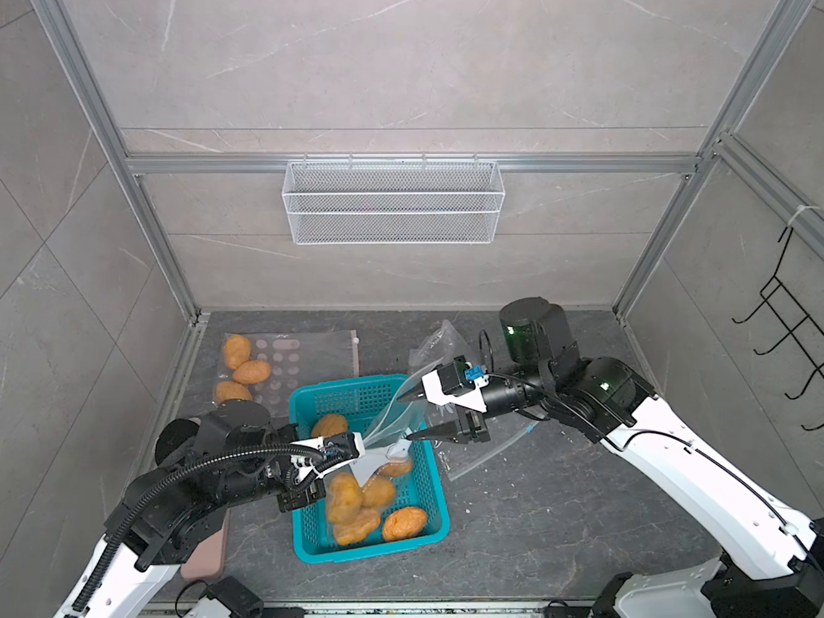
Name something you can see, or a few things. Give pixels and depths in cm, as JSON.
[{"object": "wrinkled brown potato", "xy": [238, 347], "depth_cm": 108.5}, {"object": "wrinkled orange potato bottom", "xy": [405, 523], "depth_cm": 80.9}]
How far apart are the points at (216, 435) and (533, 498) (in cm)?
68.5
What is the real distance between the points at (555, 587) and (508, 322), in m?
0.564
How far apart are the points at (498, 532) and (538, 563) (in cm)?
8.5
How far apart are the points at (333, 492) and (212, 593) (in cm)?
23.9
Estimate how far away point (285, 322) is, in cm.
121.4
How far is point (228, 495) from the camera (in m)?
0.484
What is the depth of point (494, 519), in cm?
87.8
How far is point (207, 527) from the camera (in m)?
0.445
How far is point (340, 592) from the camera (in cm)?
79.4
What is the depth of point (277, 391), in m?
1.067
